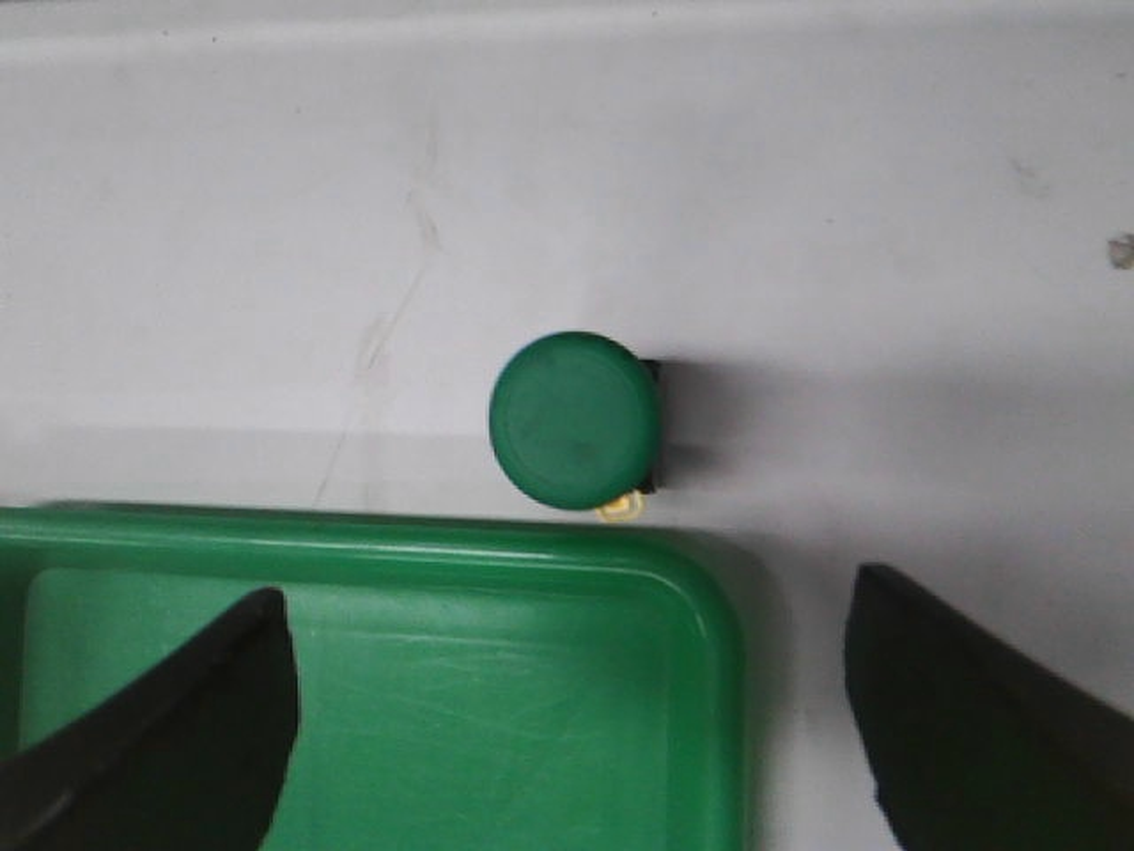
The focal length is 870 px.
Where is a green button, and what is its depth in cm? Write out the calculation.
Pixel: (576, 424)
Endpoints: (575, 332), (575, 509)
Span in pixels = 509 - 332 = 177 px
Physical span ≈ 3.9 cm
Distance from the camera = focal length · physical span / span in pixels = 870 · 3.9 / 177 = 19.2 cm
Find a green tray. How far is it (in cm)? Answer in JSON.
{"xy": [445, 674], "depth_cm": 26.9}
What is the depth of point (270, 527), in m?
0.25
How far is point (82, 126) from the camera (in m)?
0.30
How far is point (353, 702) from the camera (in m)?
0.27
